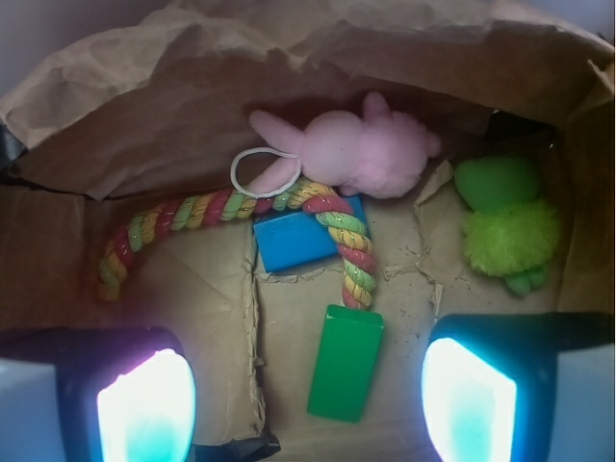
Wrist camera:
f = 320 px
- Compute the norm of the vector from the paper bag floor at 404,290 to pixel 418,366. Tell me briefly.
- That's roughly 43 mm.
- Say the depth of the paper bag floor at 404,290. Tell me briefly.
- 181 mm from the camera.
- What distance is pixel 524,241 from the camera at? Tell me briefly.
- Roughly 141 mm from the viewpoint.
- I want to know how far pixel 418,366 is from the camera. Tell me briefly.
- It's 175 mm away.
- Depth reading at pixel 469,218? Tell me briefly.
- Approximately 159 mm.
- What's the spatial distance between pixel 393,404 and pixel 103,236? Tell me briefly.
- Straight line: 196 mm.
